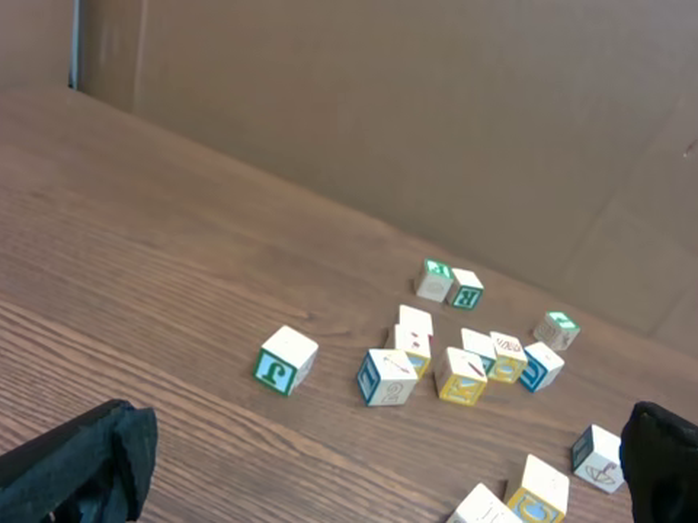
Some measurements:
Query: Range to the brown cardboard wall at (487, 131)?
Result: 561 millimetres
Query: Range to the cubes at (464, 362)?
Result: 367 millimetres
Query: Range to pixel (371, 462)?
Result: 296 millimetres
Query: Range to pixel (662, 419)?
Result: 80 millimetres
